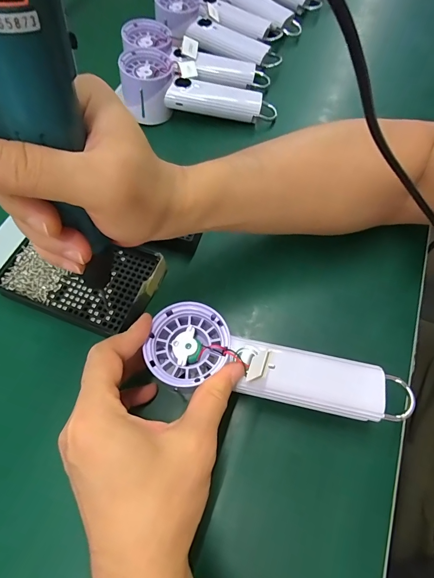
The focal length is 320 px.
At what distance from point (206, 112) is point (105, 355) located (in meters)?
0.346

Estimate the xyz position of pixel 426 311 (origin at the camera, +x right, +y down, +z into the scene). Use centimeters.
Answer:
(61.1, 6.7, 94.4)

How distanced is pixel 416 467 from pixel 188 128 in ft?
1.619

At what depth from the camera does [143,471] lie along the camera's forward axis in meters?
0.165

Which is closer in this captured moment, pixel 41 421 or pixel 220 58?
pixel 41 421

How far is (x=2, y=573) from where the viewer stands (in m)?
0.277

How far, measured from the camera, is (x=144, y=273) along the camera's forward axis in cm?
31.0

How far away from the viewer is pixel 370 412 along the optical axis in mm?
225

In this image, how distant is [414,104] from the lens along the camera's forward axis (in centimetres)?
70.1

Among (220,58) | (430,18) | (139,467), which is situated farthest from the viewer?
(430,18)

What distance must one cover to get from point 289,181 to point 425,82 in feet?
2.168

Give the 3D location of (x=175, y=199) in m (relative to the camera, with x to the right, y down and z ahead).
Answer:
(-0.024, -0.053, 0.193)

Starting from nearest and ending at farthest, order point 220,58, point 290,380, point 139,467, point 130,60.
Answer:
point 139,467 → point 290,380 → point 130,60 → point 220,58

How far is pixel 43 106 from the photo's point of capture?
0.436 feet

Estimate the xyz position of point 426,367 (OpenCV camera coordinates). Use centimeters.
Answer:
(26.3, 9.9, 40.5)

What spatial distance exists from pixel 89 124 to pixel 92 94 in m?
0.015

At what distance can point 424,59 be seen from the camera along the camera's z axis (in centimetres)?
61.9

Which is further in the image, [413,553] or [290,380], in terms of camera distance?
[413,553]

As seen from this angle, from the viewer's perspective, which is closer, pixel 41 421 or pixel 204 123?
pixel 41 421

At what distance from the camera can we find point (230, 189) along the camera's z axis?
0.697 feet

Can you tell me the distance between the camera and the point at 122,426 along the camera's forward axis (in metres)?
0.173

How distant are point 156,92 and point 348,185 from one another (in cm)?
27.5

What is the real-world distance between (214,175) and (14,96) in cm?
11.5
